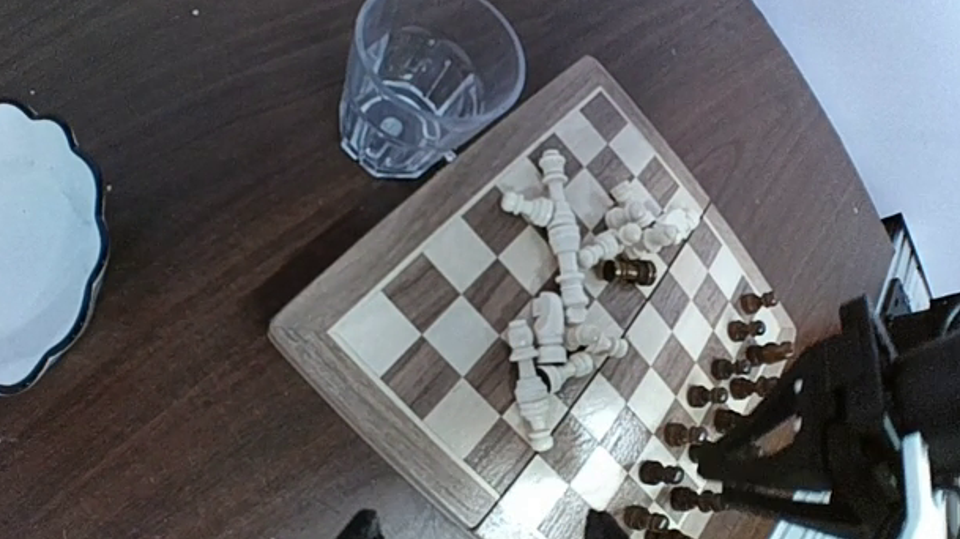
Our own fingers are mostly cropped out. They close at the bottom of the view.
Q1. how far till the fingertips are even with the board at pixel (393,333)
Report lengths in centimeters.
A1. Still 15.5 cm.

Q2. how far till the fingertips are even with the white scalloped bowl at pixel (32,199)
Report lengths in centimeters.
A2. Still 13.3 cm.

Q3. how far till the fingertips are even with the dark pawn at pixel (656,473)
Report lengths in centimeters.
A3. Still 14.7 cm.

Q4. What planar nudge makes the fingers point straight at the white scalloped bowl? Report lengths in centimeters.
A4. Slide 23.0 cm left and 3.2 cm up.

